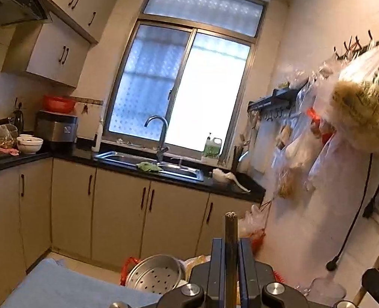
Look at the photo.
**Question:** Report the point-to-point distance between the surface at (56, 131) and the metal steamer at (156, 275). Give it in feet. Round it. Leave out the unit.
**Answer:** 4

**Question:** Let me know the depth of the surface at (172, 37). Give it in feet. Round it. Leave out the unit.
**Answer:** 7

**Question:** Work out how far the metal steamer at (156, 275) is from the camera's viewpoint. Give it in feet. Round it. Leave out the unit.
**Answer:** 3

**Question:** How far off is the surface at (150, 268) from whoever took this picture, in feet? Round it. Leave out the unit.
**Answer:** 3

